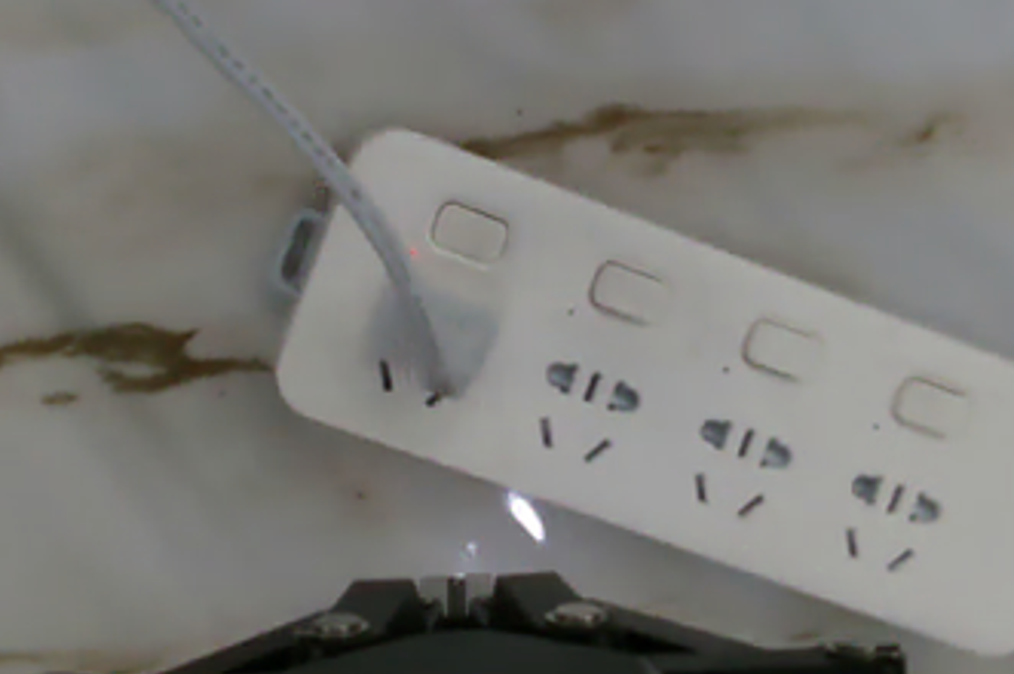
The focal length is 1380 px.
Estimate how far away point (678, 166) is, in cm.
36.8
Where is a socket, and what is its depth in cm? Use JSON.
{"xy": [709, 387], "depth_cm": 34.1}
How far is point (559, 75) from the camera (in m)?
0.362
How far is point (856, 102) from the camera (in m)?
0.375
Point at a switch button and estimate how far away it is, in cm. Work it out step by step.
Location: (467, 234)
Endpoints: (433, 221), (502, 246)
Apparent span = √((502 - 433)² + (246 - 221)²) = 73 px
Real span ≈ 1.8 cm
Depth = focal length · real span / apparent span = 1380 · 1.8 / 73 = 34.0 cm
